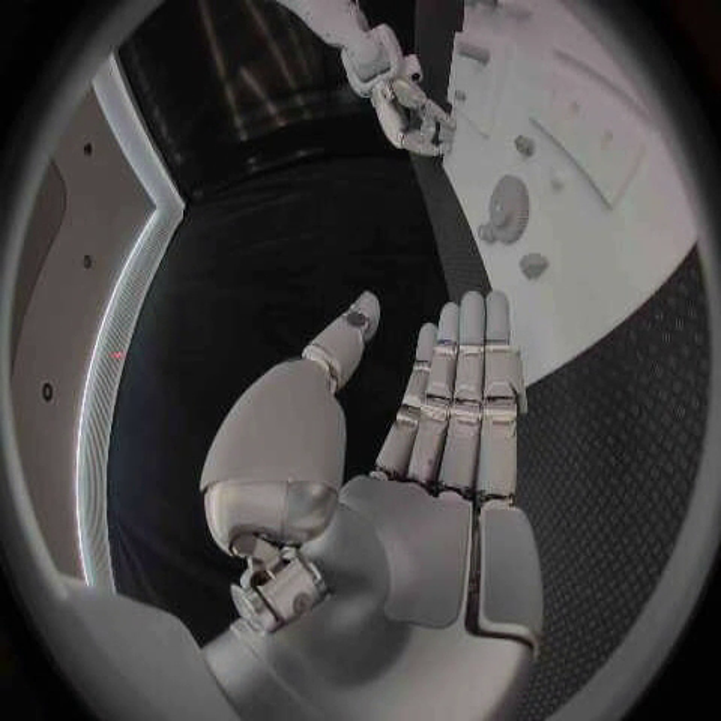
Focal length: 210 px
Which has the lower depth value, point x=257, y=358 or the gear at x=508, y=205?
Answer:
the gear at x=508, y=205
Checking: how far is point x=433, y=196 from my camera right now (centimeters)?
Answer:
41.1 cm
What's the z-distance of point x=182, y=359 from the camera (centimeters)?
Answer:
70.8 cm
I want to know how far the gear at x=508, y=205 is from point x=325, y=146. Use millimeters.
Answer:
1484 mm
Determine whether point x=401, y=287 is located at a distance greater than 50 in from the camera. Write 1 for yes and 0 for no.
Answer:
0
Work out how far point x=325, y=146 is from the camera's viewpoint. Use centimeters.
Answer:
110.6 cm
